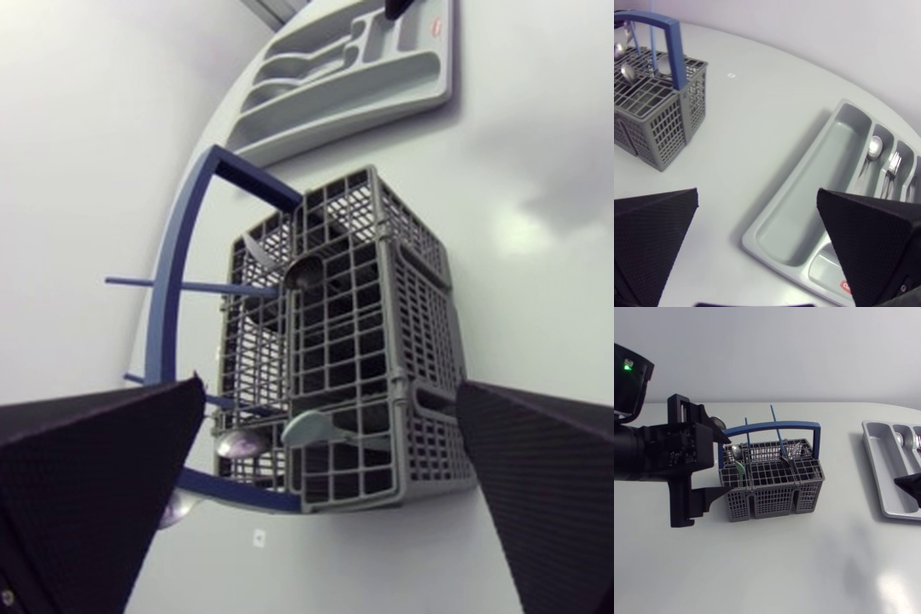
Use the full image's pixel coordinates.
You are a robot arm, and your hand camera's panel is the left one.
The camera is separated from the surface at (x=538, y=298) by 11.5 inches.
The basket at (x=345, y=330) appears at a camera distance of 10.3 inches.
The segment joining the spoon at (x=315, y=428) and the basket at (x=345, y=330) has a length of 2.6 inches.
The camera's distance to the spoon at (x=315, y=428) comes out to 8.8 inches.
